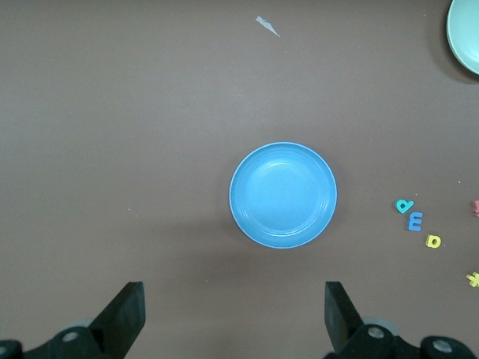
Q: Work out how far the gripper fingertips are from the blue plate at (282, 188). (Unit: centimetres) Answer in JSON.
A: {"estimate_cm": 42.1}
